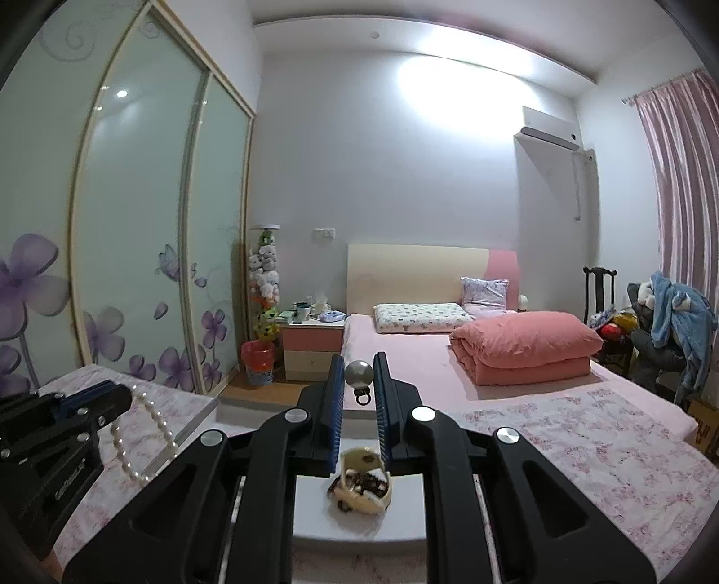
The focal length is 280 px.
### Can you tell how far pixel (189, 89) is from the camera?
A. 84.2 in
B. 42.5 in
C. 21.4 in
B. 42.5 in

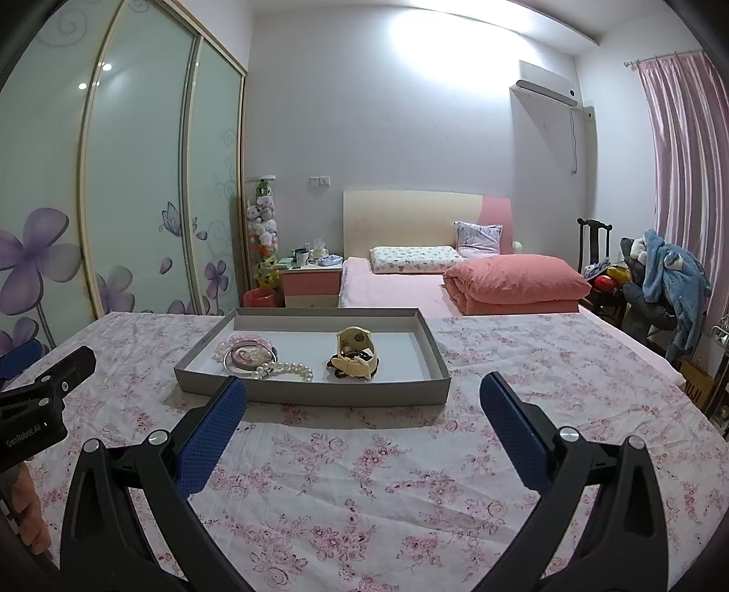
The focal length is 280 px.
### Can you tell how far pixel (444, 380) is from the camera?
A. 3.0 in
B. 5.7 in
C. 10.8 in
C. 10.8 in

